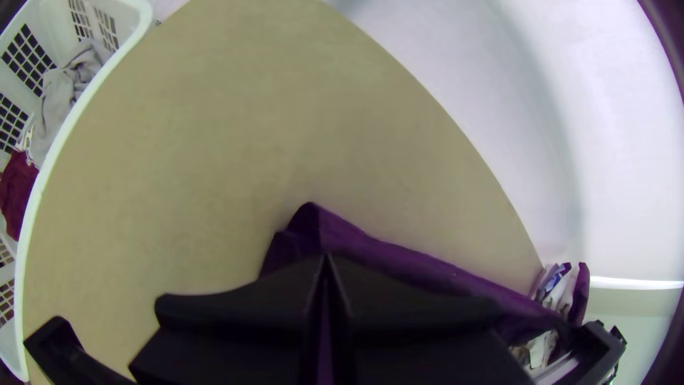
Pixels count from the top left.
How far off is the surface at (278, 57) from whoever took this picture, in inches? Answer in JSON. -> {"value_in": 8.3}
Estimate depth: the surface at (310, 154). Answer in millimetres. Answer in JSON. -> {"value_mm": 220}
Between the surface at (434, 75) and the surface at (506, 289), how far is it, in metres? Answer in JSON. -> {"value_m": 0.448}
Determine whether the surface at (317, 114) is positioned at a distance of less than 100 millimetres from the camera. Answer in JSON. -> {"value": false}
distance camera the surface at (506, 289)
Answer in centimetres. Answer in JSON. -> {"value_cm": 38.4}
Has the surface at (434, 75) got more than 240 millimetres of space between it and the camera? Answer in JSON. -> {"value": true}
